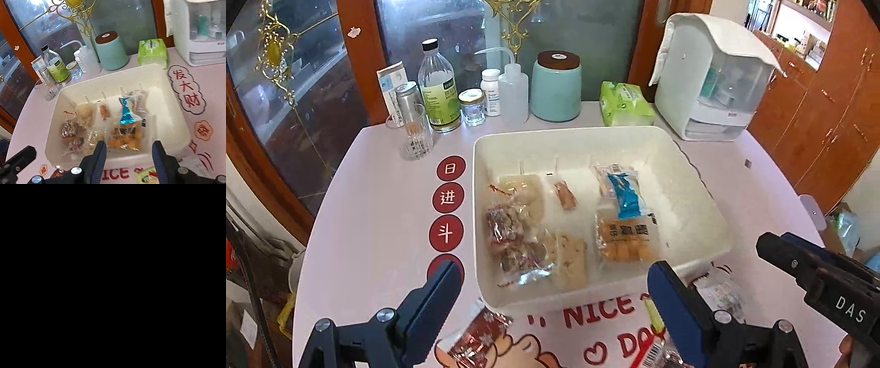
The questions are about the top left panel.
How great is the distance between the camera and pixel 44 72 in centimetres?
56.7

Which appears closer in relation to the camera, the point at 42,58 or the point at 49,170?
the point at 49,170

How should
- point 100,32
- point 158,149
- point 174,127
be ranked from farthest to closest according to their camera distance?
point 100,32, point 174,127, point 158,149

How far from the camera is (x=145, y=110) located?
36.2 centimetres

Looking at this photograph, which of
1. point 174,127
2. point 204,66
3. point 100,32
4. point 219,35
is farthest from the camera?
point 100,32

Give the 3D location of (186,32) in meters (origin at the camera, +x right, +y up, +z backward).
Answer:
(0.213, 0.190, -0.349)

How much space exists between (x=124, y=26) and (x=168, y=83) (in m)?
0.372

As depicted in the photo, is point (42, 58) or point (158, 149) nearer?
point (158, 149)

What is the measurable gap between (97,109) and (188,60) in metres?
0.347

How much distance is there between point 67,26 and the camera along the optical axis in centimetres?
52.7

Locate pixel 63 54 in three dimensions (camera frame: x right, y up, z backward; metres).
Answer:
(-0.239, 0.182, -0.616)

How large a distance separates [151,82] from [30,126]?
1.658 feet

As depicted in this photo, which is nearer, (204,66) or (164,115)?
(164,115)

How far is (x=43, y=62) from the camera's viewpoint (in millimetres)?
610

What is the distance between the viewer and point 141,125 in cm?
29.4

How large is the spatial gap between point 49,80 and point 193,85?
1.885 feet

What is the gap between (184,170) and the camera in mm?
66

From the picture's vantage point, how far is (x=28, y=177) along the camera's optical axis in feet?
1.084

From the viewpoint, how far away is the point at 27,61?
0.605 metres

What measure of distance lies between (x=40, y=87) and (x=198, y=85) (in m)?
0.724

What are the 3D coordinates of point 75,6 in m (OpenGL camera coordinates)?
(-0.159, 0.348, -0.465)

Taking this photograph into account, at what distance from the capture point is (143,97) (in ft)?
1.224

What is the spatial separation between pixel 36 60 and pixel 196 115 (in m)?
0.701
